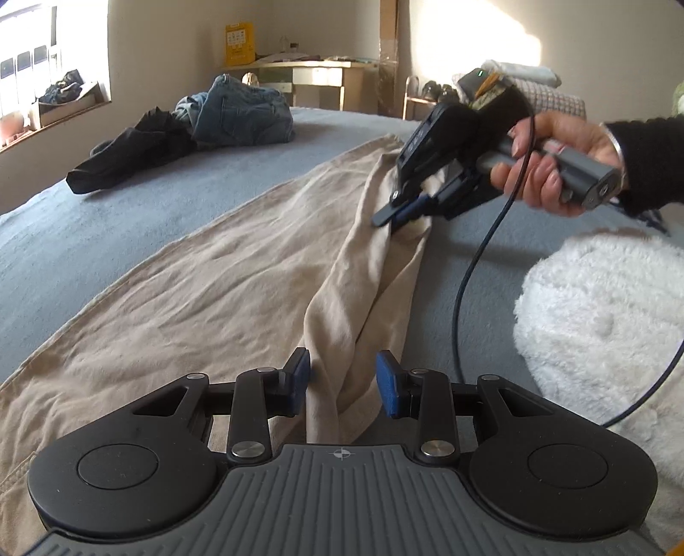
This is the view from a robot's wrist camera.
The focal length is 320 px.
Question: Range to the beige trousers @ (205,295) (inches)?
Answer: 9.5 inches

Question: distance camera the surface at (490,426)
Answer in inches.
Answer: 2.8 inches

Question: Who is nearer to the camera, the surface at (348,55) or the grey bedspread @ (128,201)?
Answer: The grey bedspread @ (128,201)

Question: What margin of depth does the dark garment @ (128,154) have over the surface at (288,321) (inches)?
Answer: 9.2 inches

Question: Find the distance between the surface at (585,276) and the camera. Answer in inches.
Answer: 7.0 inches

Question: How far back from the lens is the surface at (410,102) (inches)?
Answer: 60.2 inches

